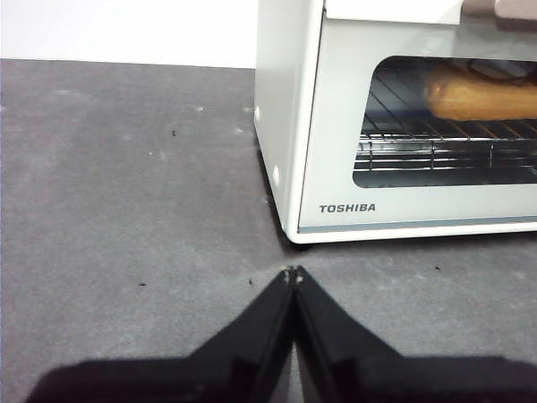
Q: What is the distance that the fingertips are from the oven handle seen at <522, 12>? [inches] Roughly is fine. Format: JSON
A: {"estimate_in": 7}
